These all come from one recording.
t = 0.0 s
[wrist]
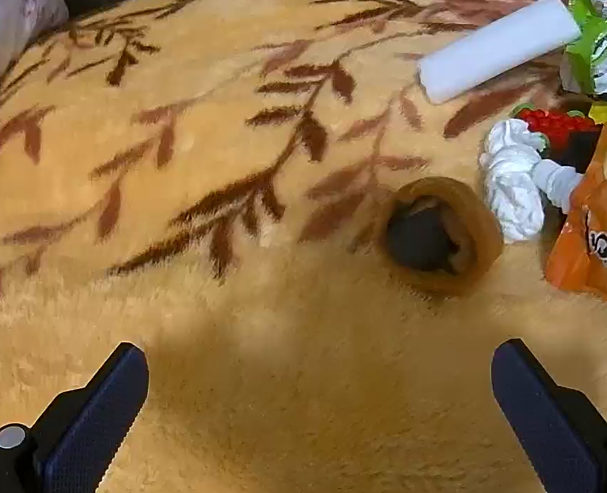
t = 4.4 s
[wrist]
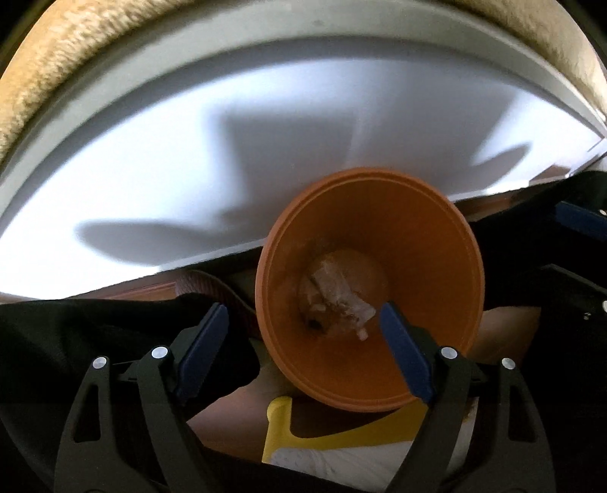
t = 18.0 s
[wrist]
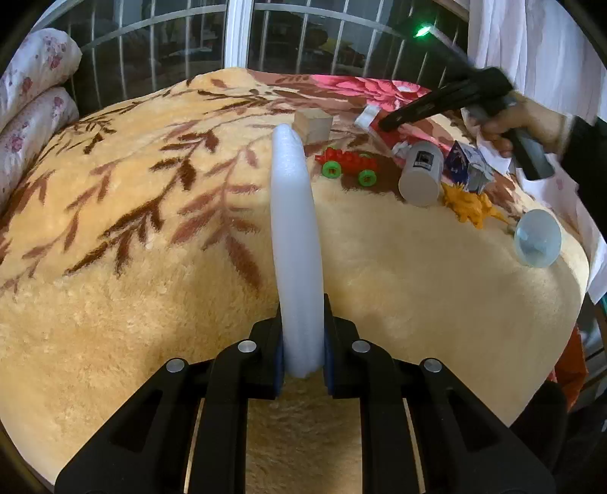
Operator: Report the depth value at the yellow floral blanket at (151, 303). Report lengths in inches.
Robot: 4.3
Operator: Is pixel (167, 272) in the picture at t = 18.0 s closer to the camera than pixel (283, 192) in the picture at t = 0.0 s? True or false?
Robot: True.
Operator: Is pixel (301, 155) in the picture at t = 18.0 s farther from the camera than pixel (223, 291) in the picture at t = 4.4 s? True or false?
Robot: False.
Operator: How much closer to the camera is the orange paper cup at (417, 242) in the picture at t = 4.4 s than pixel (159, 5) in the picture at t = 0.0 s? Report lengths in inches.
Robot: 7.4
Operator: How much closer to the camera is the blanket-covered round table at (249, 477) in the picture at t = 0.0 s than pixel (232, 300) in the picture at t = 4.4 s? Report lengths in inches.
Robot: 11.0
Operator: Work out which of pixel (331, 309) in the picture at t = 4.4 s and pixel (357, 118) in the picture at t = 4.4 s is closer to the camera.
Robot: pixel (357, 118) in the picture at t = 4.4 s
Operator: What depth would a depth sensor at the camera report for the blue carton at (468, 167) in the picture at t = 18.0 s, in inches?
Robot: 9.8
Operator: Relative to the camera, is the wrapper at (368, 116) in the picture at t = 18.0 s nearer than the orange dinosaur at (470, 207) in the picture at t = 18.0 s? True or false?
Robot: False.
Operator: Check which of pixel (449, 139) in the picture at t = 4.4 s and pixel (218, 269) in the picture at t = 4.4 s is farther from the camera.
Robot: pixel (218, 269) in the picture at t = 4.4 s
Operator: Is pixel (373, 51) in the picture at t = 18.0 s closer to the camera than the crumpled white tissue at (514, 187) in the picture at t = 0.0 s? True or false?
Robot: False.
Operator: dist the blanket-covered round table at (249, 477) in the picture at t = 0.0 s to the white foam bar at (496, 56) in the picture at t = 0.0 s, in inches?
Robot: 10.9
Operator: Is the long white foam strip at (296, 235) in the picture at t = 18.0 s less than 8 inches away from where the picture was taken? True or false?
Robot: True.
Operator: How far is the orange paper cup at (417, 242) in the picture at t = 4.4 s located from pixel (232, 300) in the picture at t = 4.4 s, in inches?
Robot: 12.9
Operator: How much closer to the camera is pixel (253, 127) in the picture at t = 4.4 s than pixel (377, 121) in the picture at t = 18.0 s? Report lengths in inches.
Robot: 4.9
